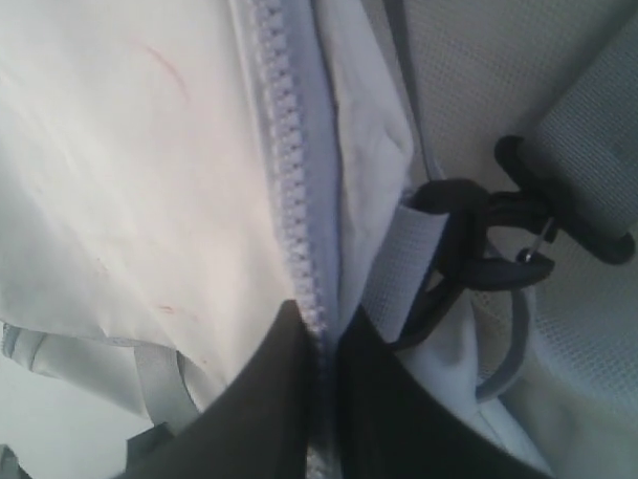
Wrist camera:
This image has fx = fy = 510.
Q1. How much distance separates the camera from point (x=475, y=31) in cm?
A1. The z-distance from the camera to point (x=475, y=31) is 17 centimetres.

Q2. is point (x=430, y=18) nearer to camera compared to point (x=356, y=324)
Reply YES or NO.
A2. NO.

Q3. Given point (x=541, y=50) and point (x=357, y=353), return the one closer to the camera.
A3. Point (x=541, y=50) and point (x=357, y=353) differ in depth, and the closer of them is point (x=357, y=353).

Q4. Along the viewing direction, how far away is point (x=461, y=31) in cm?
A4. In camera coordinates, point (x=461, y=31) has a depth of 17 centimetres.

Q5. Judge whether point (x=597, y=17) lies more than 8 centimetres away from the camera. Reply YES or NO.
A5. YES.

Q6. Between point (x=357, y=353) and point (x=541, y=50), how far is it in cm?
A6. The real-world distance between point (x=541, y=50) and point (x=357, y=353) is approximately 12 centimetres.

